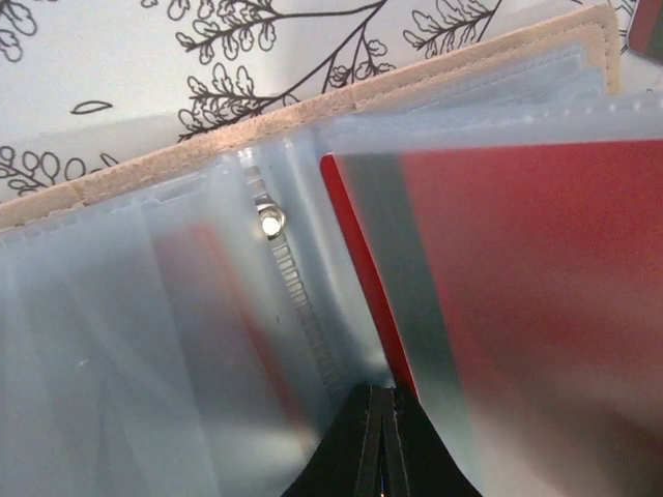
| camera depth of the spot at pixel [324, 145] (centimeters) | 7.3 |
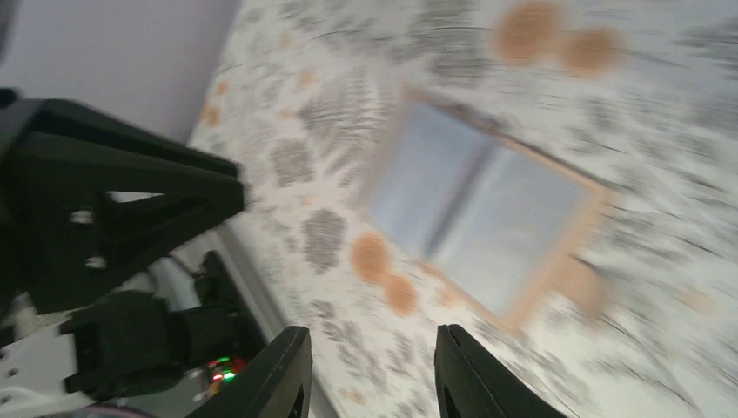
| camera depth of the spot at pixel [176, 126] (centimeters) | 56.0 |
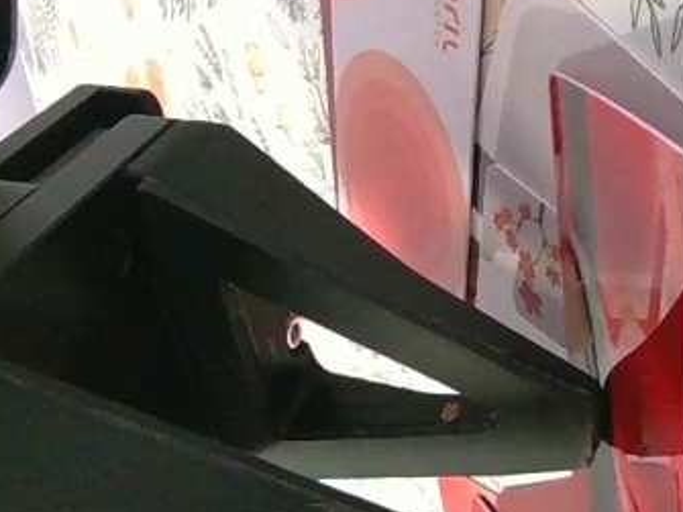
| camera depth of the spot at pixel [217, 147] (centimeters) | 14.6 |
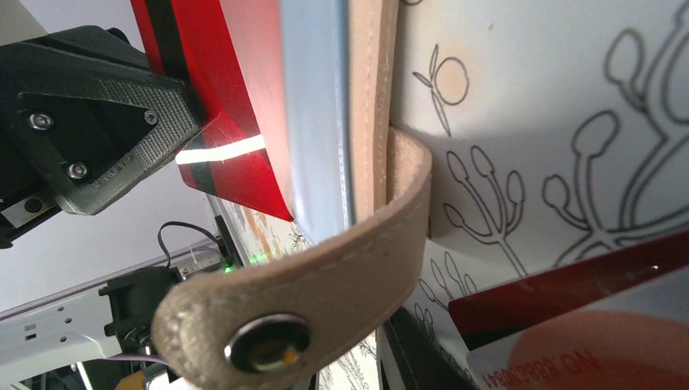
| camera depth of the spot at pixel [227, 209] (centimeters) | 41.5 |
